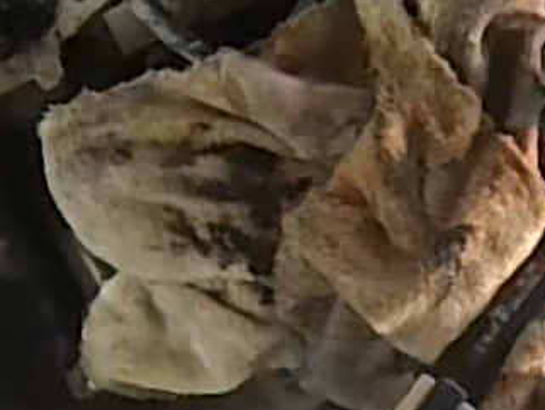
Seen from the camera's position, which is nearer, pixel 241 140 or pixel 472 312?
pixel 472 312

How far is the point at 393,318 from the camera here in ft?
1.218

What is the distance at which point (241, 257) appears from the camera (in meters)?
0.407

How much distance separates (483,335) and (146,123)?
0.158 meters

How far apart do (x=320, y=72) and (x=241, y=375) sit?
12.5 centimetres

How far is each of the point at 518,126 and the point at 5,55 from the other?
0.803ft

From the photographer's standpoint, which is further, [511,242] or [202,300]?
[202,300]

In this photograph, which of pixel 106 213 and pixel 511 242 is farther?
pixel 106 213

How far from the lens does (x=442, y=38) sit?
0.375 metres

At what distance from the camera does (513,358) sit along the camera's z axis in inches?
14.81

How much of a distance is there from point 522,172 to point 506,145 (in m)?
0.011

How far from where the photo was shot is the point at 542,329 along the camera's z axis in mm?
374

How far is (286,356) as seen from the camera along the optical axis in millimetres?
433

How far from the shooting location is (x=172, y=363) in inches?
17.50

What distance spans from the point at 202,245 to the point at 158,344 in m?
0.058

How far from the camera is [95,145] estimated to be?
0.424 m

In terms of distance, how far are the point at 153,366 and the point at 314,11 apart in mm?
160

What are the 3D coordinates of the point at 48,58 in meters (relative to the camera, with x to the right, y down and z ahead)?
(-0.101, -0.066, 0.491)

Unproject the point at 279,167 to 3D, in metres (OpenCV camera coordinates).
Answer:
(0.003, -0.015, 0.421)

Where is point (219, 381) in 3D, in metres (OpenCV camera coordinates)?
(-0.021, 0.072, 0.431)

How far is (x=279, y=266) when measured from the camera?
0.403 meters
